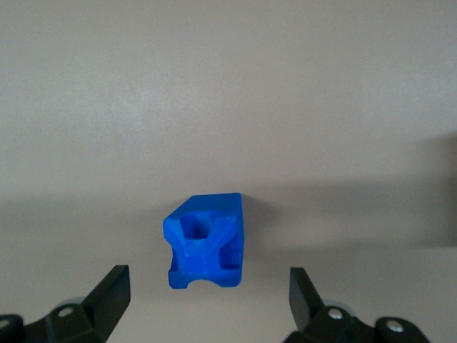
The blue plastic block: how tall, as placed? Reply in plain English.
It stands 9.1 centimeters high.
